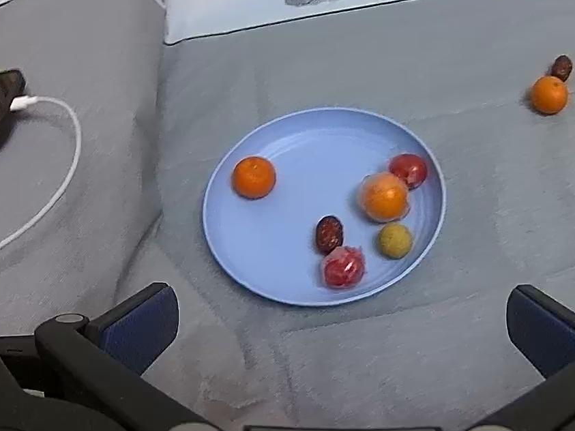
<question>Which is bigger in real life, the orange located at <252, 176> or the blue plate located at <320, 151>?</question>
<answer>The blue plate</answer>
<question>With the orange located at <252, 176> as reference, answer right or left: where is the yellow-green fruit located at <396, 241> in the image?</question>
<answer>Right</answer>
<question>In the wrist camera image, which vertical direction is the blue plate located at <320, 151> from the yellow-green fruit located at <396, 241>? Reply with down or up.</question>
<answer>Up</answer>
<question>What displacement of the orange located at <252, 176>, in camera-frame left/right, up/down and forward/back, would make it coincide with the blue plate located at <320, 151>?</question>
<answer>Right by 5.6 centimetres, up by 2.1 centimetres, forward by 3.4 centimetres</answer>
